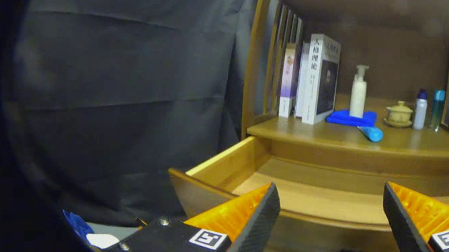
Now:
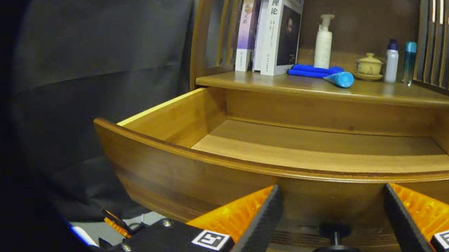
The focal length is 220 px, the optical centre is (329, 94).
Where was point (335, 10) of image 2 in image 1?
[370, 57]
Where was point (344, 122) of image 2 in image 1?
[373, 166]
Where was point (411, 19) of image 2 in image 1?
[441, 64]
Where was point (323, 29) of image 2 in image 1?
[358, 79]
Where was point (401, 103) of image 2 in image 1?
[424, 157]
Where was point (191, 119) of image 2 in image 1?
[244, 162]
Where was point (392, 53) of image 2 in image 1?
[421, 102]
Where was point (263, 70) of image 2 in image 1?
[304, 119]
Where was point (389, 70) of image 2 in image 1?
[417, 119]
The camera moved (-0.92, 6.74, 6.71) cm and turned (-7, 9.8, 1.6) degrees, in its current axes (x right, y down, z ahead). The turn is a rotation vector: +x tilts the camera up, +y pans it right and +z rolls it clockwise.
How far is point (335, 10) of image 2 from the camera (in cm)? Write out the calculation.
Same point in image 1: (370, 57)
Lens distortion: too large to triangulate
Depth by eye ≈ 64.8 cm
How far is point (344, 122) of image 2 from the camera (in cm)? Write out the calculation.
Same point in image 1: (373, 166)
Lens distortion: too large to triangulate
Depth by eye ≈ 46.4 cm
